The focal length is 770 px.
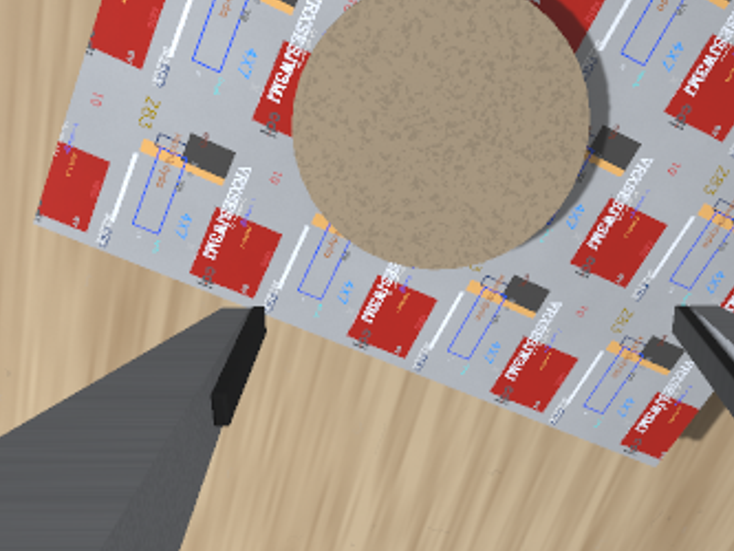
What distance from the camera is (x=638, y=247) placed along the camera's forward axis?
24.6 cm

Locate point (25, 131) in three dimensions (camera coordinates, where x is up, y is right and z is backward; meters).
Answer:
(0.045, -0.106, -0.244)

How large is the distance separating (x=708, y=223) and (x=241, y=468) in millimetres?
192

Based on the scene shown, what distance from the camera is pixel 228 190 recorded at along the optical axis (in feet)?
0.784

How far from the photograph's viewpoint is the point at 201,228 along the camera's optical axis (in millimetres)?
244

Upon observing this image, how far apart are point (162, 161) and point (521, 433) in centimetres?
16.4

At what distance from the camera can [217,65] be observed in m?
0.223

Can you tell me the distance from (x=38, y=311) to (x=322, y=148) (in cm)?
11.9

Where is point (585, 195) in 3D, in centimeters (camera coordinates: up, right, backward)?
(2.5, 6.9, -23.9)

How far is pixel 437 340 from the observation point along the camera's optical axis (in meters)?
0.261

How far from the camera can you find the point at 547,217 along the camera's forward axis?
0.238 metres

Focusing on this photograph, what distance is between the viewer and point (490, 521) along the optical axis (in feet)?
1.022

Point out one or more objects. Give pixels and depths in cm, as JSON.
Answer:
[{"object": "book", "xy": [653, 203], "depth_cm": 24.0}, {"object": "coaster", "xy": [439, 122], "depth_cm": 22.5}]

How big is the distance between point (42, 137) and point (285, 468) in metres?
0.147

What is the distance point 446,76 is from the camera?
0.720ft
